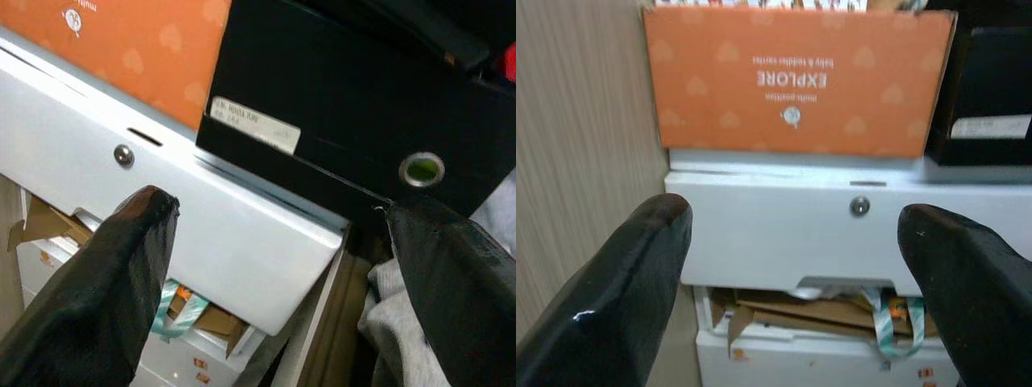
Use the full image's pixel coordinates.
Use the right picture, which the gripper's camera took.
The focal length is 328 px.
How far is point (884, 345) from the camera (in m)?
0.45
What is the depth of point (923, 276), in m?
0.09
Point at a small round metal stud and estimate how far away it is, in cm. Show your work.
Position in the image: (860, 206)
Edge pixels: (849, 206), (869, 206)
Size in the image = 869 - 849 = 20 px
Real size: about 2.2 cm
Depth = focal length * real size / size in the image = 328 * 2.2 / 20 = 36.1 cm
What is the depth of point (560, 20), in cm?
21.0
